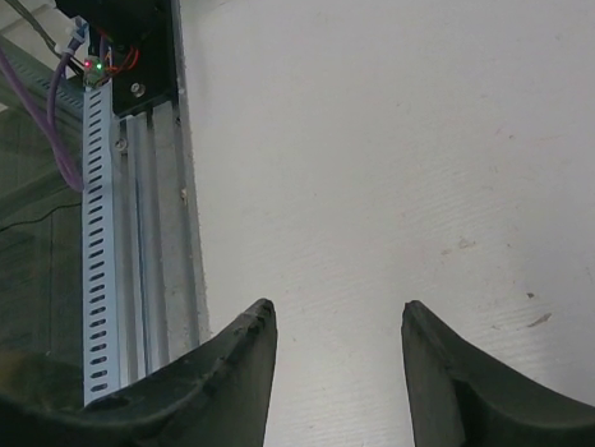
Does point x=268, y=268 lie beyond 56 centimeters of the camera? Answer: no
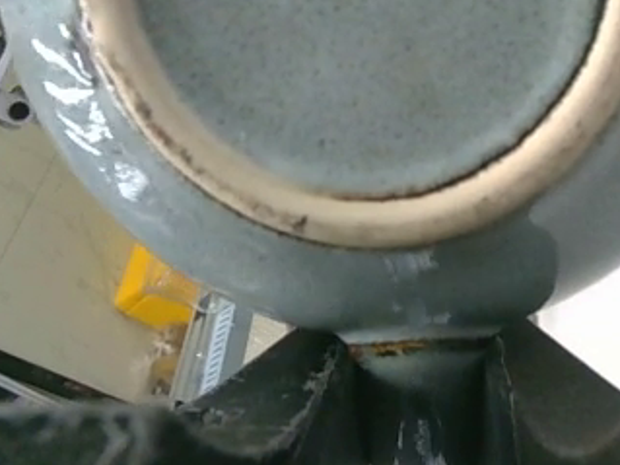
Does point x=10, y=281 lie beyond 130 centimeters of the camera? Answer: yes
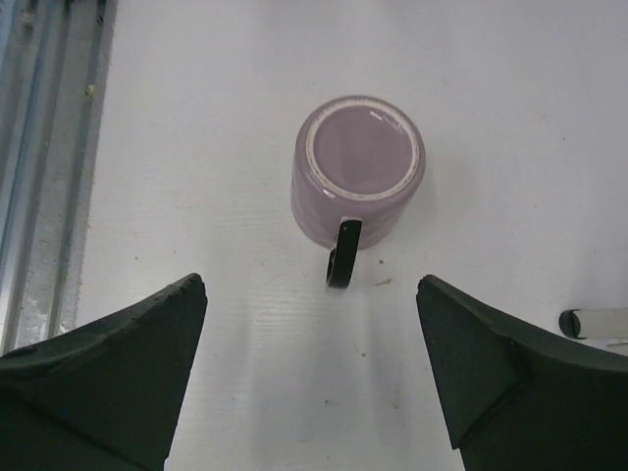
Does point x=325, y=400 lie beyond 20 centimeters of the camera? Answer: yes
